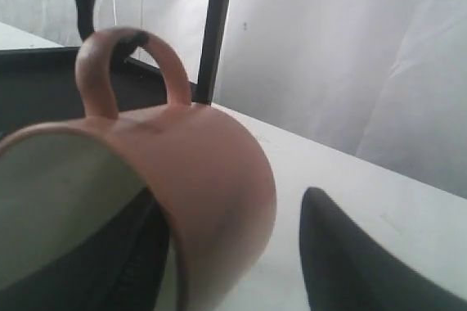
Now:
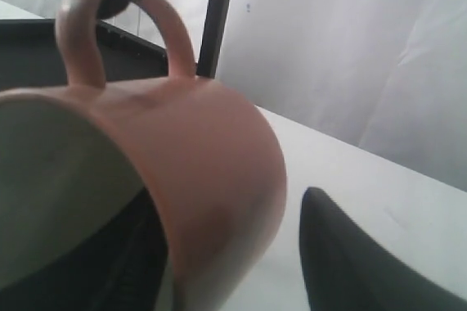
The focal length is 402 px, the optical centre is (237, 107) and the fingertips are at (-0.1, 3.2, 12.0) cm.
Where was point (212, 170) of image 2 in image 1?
[208, 184]
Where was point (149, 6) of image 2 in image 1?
[152, 50]
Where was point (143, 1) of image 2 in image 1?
[148, 46]
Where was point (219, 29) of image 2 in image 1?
[216, 50]
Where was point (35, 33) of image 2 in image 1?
[47, 62]
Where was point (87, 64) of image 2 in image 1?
[103, 99]
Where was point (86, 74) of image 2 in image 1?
[101, 108]
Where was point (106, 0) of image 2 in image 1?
[118, 47]
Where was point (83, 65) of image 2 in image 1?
[99, 101]
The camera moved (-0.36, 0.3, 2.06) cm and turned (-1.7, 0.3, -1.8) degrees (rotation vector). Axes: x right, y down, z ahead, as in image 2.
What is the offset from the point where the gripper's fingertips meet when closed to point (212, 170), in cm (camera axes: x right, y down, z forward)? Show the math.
Match in image 1: (208, 184)
Lens distortion: small
With the camera's turn undone = (208, 184) rotated by (1.7, -0.3, 1.8) degrees = (204, 171)
Shift in x = 204 - 212 = -8 px, too small to triangulate
Depth by eye ~ 11.0 cm
Right of the camera = (x - centre x) * depth / focal length = (212 - 237) * 11.0 / 402 = -0.7 cm
Down from the camera = (y - centre y) * depth / focal length = (170 - 107) * 11.0 / 402 = 1.7 cm
Offset = (right, down, depth) - fingertips = (-0.7, 1.7, 11.0) - (-0.1, 3.2, 12.0) = (-0.6, -1.5, -1.0) cm
If I closed now, would that point be between the fingertips? maybe
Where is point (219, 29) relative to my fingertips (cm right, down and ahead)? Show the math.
Match in image 1: (216, 50)
Lens distortion: small
With the camera's turn undone = (216, 50) rotated by (1.7, -0.3, 1.8) degrees = (216, 37)
Shift in y = 37 - 29 = 8 px, too small to triangulate
Depth by eye ~ 24.8 cm
Right of the camera = (x - centre x) * depth / focal length = (219 - 237) * 24.8 / 402 = -1.1 cm
Down from the camera = (y - centre y) * depth / focal length = (29 - 107) * 24.8 / 402 = -4.8 cm
Offset = (right, down, depth) - fingertips = (-1.1, -4.8, 24.8) - (-0.1, 3.2, 12.0) = (-1.0, -8.0, 12.8) cm
If I closed now, would that point be between the fingertips? no
